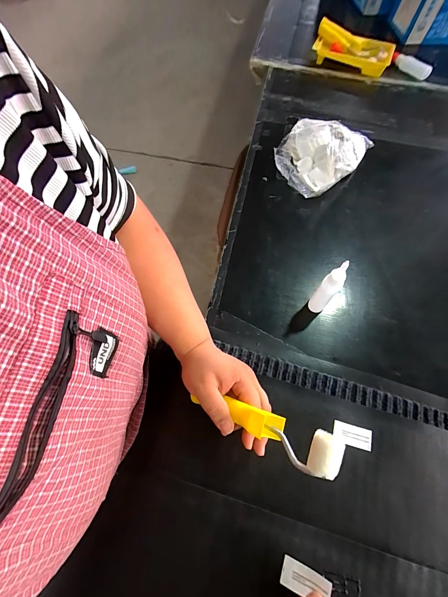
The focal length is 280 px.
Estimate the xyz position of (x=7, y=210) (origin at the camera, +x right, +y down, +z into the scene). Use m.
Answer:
(-0.127, -0.051, 0.166)

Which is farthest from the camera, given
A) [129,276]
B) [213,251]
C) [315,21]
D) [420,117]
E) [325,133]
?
[213,251]

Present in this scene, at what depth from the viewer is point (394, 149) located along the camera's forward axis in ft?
2.10

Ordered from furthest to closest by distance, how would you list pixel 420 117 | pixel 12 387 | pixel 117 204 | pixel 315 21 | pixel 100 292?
1. pixel 315 21
2. pixel 420 117
3. pixel 117 204
4. pixel 100 292
5. pixel 12 387

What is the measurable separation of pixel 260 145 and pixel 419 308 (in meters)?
0.45

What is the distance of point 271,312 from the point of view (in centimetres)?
46.4

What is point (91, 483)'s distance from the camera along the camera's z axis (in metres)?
0.23

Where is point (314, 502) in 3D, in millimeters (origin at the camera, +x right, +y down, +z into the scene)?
(109, 247, 331)

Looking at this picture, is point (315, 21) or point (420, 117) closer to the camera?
point (420, 117)

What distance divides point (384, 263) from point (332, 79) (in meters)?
0.54

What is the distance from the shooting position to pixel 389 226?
0.54 meters

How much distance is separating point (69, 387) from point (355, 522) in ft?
1.17

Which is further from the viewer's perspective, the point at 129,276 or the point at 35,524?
the point at 129,276

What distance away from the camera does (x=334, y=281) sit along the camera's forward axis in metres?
0.40

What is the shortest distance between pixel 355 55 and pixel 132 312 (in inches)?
34.72

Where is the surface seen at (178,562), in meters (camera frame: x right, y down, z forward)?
(-0.052, 0.300, 0.307)

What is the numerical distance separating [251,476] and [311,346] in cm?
20.4

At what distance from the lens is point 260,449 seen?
1.045 ft

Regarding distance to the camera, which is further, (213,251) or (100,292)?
(213,251)

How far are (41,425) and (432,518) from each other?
434mm

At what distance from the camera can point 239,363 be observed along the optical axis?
1.146 feet

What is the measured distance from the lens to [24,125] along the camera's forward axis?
0.18 meters

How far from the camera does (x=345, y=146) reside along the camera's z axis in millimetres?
552
